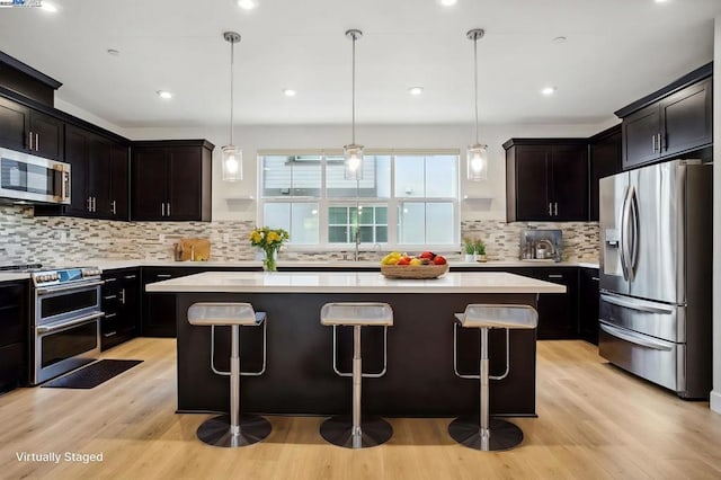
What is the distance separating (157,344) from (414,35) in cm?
412

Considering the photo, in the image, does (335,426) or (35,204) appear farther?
(35,204)

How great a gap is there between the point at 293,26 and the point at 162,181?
324 centimetres

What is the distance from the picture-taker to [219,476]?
2131 mm

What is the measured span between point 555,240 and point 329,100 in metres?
3.32

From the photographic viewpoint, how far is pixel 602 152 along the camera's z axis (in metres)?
5.09

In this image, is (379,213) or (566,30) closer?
(566,30)

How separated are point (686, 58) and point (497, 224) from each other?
8.74 feet

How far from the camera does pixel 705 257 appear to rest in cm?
319

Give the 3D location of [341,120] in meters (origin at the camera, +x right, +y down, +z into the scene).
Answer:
(-0.23, -1.50, 5.41)

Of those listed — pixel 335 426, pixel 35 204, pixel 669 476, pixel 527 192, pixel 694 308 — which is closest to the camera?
pixel 669 476

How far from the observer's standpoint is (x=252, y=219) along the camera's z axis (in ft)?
18.9

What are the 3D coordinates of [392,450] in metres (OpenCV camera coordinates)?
(0.18, 1.16, 2.39)

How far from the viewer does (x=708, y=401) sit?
3146 millimetres

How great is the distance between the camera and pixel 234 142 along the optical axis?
583 cm

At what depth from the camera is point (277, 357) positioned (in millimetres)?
2861

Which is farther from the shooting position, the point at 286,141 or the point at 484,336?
the point at 286,141

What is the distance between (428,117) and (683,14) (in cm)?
276

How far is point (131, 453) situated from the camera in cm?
236

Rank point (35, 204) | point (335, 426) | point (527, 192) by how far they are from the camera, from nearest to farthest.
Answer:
1. point (335, 426)
2. point (35, 204)
3. point (527, 192)

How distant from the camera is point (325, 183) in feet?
19.1

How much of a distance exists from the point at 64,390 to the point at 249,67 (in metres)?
3.02

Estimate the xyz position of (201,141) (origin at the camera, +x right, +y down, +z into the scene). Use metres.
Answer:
(-1.99, -1.23, 5.41)
